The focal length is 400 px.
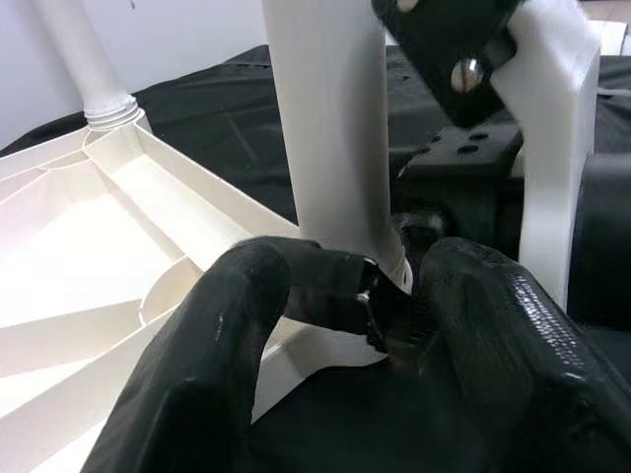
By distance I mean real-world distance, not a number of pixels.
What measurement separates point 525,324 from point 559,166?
0.04 meters

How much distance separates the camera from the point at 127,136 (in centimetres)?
33.9

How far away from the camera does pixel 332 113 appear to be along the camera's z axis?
122 mm

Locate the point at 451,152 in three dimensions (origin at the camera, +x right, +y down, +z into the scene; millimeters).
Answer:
(38, -24, 116)

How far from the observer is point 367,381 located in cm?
17.5

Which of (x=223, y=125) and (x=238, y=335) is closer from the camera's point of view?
(x=238, y=335)

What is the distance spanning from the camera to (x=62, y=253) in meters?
0.27

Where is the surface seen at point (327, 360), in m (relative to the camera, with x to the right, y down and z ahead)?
(0.004, 0.055, 0.178)

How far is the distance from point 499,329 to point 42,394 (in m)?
0.15

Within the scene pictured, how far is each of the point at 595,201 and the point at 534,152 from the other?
0.02 metres

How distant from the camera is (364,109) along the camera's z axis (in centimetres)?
12.5

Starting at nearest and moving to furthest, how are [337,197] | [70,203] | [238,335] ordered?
[238,335] → [337,197] → [70,203]

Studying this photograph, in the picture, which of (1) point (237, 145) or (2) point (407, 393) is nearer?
(2) point (407, 393)

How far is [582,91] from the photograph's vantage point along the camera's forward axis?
0.08 meters

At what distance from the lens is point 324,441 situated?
160 millimetres

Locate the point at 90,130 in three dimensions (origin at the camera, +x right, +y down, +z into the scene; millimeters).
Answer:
(-194, -90, 342)

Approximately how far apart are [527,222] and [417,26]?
0.05 m

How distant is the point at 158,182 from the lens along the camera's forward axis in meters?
0.31

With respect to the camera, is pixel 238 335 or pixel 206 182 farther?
pixel 206 182

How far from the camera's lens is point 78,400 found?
14.6cm

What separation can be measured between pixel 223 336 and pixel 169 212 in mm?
225

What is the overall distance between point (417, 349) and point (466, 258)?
0.04 meters

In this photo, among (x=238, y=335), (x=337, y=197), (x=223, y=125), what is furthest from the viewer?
(x=223, y=125)
